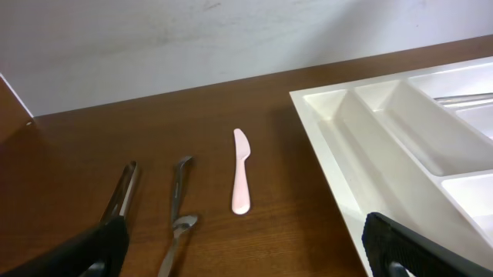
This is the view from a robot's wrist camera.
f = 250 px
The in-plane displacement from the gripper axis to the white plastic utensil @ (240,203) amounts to 8 millimeters left and 130 millimeters down.
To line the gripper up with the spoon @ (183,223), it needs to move 74 millimeters left.
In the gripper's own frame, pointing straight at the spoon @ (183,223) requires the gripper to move down.
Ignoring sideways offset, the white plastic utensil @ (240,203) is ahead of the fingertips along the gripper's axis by 166 millimeters.
